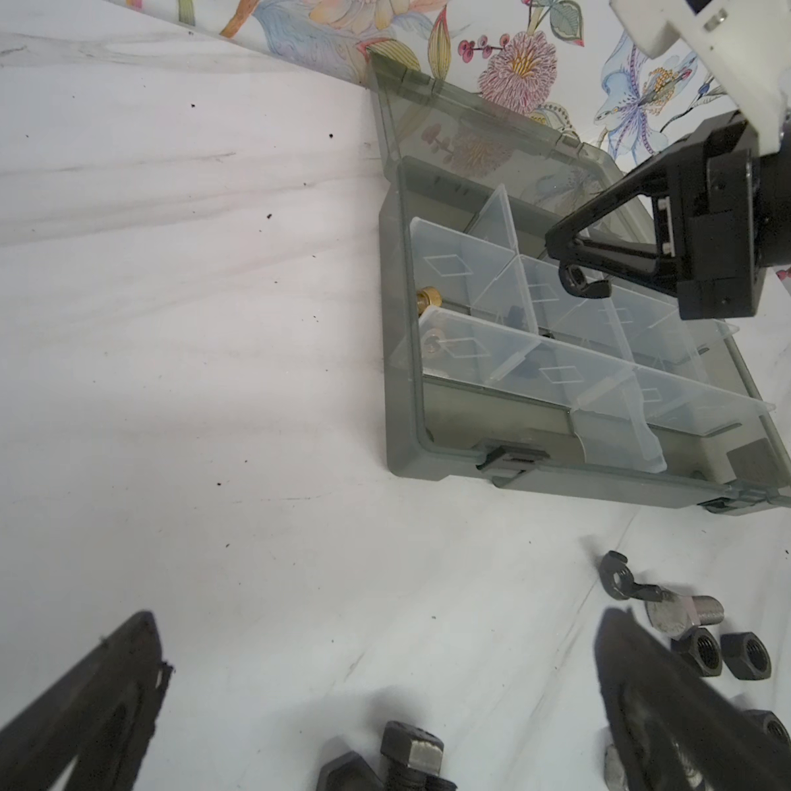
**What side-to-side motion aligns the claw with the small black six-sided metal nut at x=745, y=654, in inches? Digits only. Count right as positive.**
8.4

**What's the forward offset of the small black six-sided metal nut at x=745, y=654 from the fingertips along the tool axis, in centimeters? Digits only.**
10.2

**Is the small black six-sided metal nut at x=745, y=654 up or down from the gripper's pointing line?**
down

